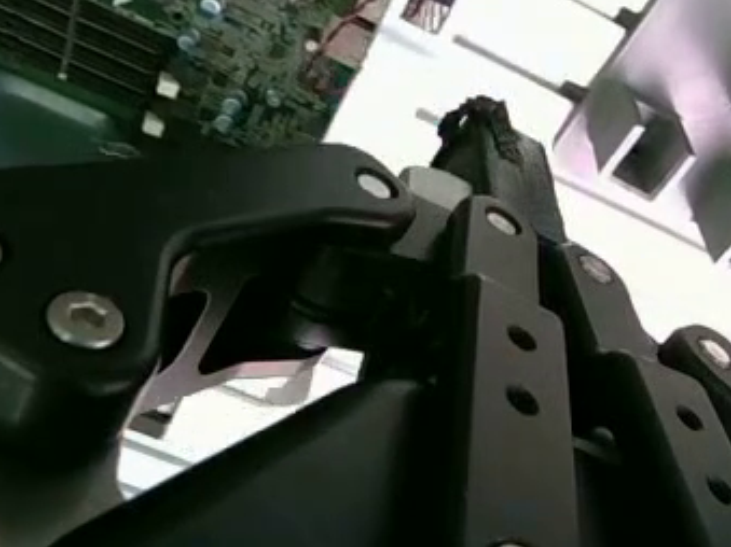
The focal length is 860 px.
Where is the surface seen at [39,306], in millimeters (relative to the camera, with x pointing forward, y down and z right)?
(76, 3, -28)

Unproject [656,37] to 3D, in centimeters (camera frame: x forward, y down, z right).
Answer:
(35.0, -10.0, 12.4)

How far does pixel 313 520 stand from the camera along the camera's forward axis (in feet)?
0.234

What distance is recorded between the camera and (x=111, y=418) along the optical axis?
0.250ft

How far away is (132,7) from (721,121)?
0.850ft

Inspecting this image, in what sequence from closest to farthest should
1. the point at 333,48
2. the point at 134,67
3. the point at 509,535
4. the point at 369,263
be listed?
the point at 509,535
the point at 369,263
the point at 333,48
the point at 134,67

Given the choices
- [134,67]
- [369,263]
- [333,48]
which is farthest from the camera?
[134,67]

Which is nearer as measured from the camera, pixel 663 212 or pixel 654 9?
pixel 654 9

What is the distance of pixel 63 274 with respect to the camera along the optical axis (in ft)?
0.262

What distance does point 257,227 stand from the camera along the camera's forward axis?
0.323 feet

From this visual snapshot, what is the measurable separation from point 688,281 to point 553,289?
332 mm

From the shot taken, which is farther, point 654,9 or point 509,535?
point 654,9

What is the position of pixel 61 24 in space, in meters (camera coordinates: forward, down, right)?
(0.362, -0.105, -0.127)

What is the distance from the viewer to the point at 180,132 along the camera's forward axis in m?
0.385

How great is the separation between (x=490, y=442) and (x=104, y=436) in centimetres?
3.4

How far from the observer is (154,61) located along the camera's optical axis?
1.201 feet

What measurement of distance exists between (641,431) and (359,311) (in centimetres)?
3.9

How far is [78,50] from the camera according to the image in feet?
1.204

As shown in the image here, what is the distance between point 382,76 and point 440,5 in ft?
0.072

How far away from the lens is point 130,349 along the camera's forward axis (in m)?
0.076

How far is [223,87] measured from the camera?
1.217 feet

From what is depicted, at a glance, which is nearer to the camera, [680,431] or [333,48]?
[680,431]
